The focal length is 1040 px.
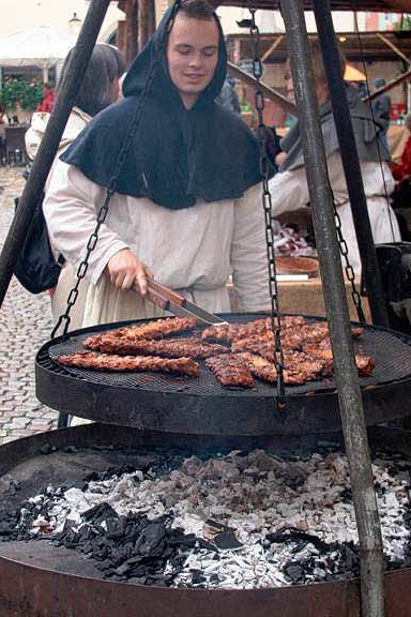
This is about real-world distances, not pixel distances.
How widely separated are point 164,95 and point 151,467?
132cm

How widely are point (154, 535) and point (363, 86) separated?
10.1 metres

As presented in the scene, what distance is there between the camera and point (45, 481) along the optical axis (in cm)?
346

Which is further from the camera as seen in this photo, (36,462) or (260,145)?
(36,462)

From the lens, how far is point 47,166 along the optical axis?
3.19 meters

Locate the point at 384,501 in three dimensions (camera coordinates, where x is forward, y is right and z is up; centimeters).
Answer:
(320, 55, -60)

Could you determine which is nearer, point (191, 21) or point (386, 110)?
point (191, 21)

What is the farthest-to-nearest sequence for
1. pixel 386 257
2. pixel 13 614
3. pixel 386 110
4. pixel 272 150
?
pixel 386 110 > pixel 272 150 > pixel 386 257 > pixel 13 614

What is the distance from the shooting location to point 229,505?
10.6 ft

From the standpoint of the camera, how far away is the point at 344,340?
2453mm

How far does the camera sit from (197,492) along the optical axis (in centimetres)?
328

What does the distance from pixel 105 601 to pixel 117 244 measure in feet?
4.72

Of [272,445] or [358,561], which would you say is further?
[272,445]

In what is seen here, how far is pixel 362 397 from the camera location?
259 centimetres

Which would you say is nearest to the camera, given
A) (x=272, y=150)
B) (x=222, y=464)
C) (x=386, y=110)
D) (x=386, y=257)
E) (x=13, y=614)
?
(x=13, y=614)

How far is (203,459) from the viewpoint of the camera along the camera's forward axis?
3652mm

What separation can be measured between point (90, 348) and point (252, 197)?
106cm

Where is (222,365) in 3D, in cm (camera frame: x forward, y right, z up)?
(300, 5, -16)

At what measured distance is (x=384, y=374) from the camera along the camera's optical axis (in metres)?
2.94

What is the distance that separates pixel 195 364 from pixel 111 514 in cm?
53

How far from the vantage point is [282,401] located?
260 cm

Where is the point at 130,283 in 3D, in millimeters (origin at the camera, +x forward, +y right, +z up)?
(3423, -248, 83)

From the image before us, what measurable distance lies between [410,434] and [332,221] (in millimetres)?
1378
